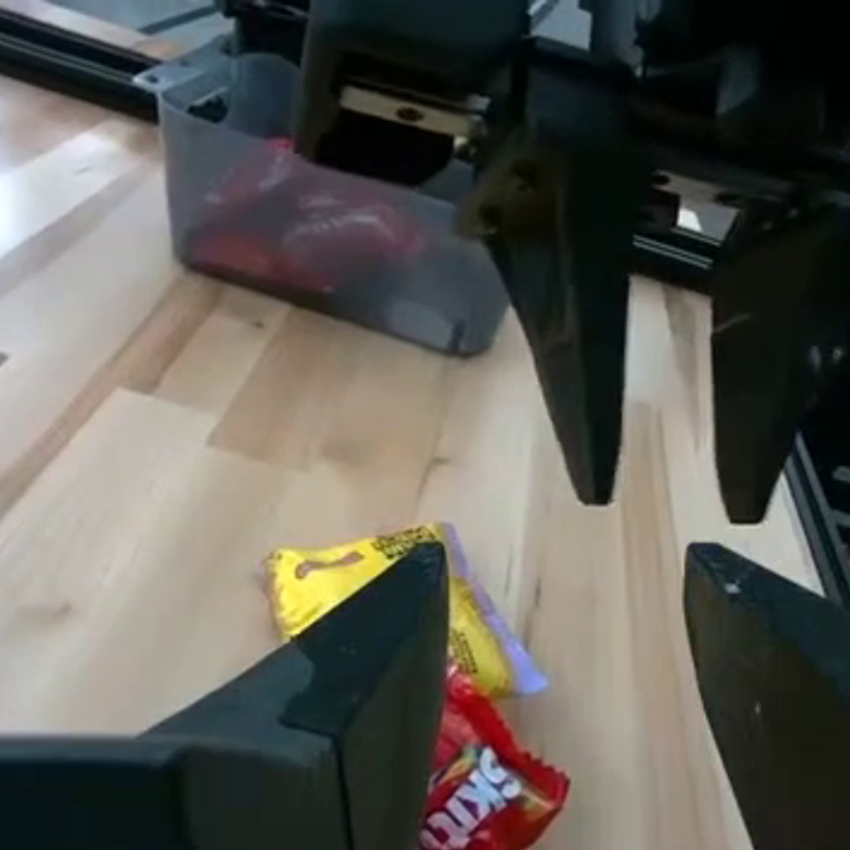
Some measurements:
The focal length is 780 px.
If columns are counted from the image's right edge, is the yellow candy packet located at (313, 575)'s column number minus the shiny red candy packet located at (495, 791)'s positive or negative?
Answer: Positive
If the gripper ignored the item closer to the image's top edge, which of the yellow candy packet located at (313, 575) or the shiny red candy packet located at (495, 791) would it pick?
Answer: The shiny red candy packet
Going to the yellow candy packet located at (313, 575) and then back again, does the gripper move rightward first, in the camera's view?
Answer: No
